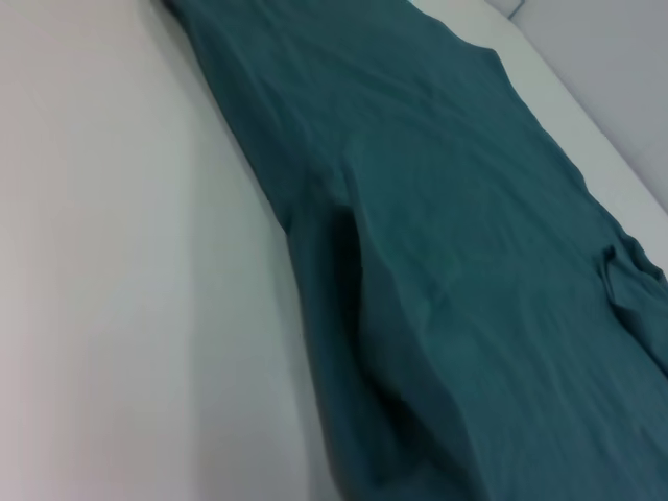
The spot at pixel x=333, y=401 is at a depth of 250 millimetres.
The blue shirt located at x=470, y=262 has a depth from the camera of 402 millimetres.
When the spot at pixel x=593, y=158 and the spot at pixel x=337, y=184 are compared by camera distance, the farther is the spot at pixel x=593, y=158.
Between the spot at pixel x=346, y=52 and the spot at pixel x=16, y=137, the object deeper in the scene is the spot at pixel x=346, y=52.
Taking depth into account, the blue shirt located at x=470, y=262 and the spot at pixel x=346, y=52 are 220 millimetres apart.
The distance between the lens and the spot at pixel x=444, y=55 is 706 millimetres.
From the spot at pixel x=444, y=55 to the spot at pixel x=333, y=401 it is 548 millimetres.
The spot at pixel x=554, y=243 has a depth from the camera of 521 millimetres.
